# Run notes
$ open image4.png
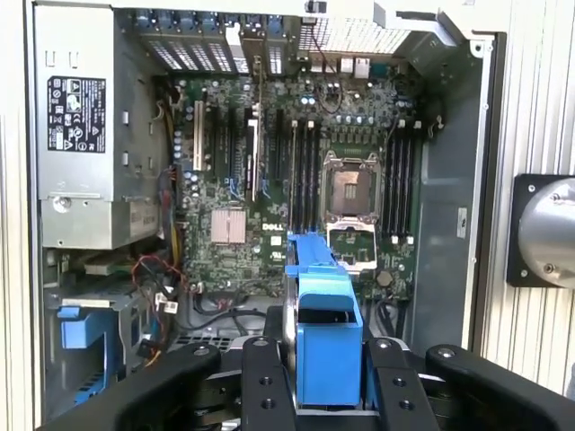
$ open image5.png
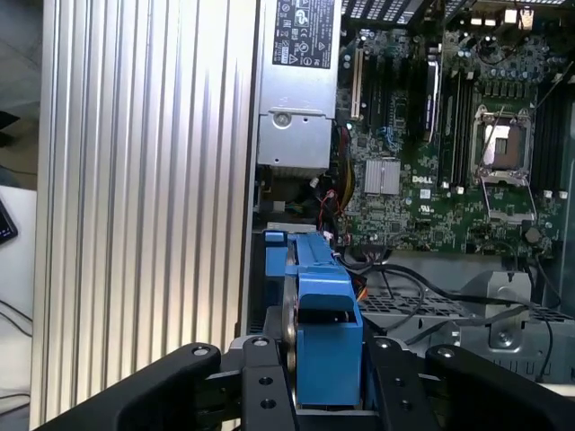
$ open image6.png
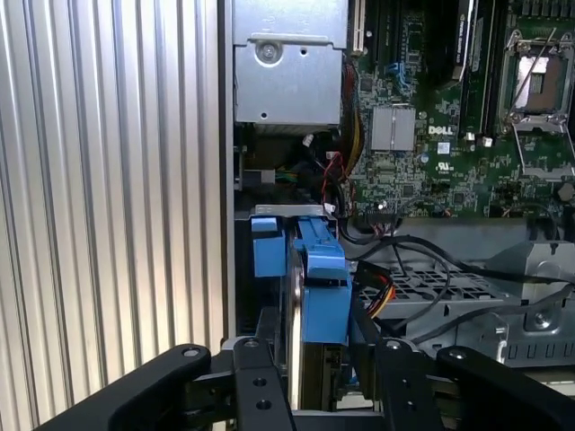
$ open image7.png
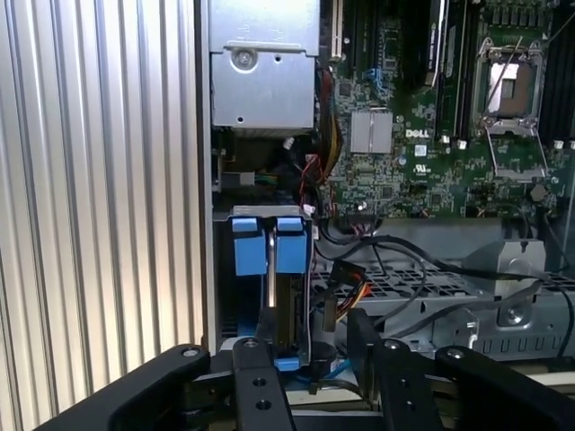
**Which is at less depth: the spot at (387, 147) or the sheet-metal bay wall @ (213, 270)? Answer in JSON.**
{"estimate": "sheet-metal bay wall @ (213, 270)"}

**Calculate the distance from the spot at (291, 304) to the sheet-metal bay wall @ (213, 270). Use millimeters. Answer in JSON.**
{"estimate_mm": 65}

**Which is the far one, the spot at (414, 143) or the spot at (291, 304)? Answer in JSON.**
{"estimate": "spot at (414, 143)"}

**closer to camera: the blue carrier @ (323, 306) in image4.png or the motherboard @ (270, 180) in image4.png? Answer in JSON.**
{"estimate": "blue carrier"}

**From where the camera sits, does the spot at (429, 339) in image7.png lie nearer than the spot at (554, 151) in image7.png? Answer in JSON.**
{"estimate": true}

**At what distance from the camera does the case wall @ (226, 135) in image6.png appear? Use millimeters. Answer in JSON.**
{"estimate_mm": 207}

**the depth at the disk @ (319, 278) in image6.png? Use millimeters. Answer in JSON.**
{"estimate_mm": 156}

